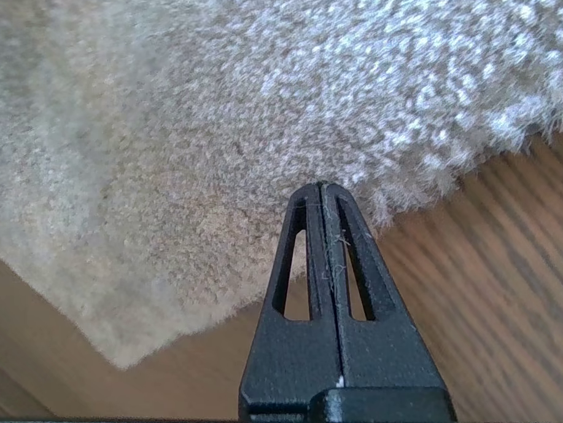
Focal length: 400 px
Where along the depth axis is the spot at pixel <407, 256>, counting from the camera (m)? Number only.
0.134
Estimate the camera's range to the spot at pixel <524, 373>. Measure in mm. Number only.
138
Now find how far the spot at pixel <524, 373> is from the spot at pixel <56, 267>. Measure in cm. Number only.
26.2
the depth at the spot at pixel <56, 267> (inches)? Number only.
10.2
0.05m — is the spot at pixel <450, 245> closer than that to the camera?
No
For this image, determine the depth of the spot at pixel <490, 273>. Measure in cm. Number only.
12.2
